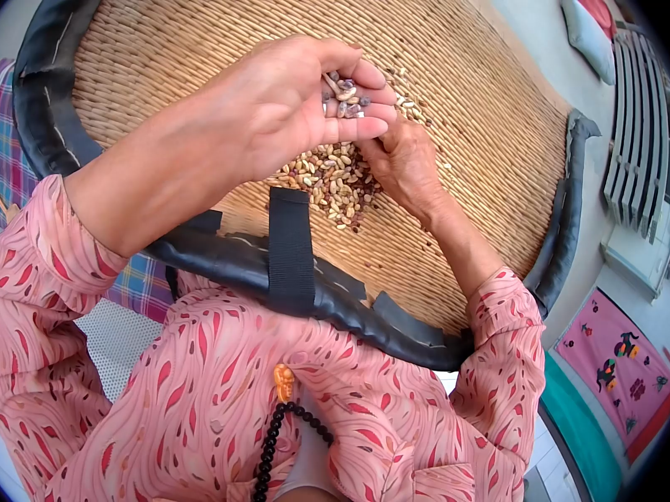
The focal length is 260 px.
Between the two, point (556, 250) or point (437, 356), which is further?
point (556, 250)

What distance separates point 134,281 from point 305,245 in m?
0.448

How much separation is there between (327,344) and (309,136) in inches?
6.00

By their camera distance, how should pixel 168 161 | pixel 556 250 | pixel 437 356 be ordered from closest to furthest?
pixel 168 161 < pixel 437 356 < pixel 556 250

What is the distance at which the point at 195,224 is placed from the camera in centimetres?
16.1

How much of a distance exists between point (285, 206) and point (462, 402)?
0.866ft

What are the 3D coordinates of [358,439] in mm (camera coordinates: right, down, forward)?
(15, 101, 112)

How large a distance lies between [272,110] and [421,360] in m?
0.245

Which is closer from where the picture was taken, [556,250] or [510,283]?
[510,283]

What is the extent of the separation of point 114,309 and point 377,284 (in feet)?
1.899

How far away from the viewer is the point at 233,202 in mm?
252

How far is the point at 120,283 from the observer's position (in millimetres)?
390

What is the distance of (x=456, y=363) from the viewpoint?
25.0 centimetres

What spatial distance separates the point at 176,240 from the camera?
140 millimetres

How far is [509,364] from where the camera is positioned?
0.194 metres

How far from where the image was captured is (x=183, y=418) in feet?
0.348

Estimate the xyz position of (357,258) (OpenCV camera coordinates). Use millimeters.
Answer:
(29, 9, 333)

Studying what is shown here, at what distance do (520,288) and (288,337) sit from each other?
224mm

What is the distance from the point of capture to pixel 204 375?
0.128 metres

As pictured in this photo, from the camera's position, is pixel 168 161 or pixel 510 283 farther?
pixel 510 283

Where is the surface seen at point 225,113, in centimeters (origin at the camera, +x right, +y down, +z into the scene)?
(-4.1, -5.2, 8.1)

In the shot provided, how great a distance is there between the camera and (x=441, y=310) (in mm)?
336

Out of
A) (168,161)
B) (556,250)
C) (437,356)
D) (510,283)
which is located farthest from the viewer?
(556,250)
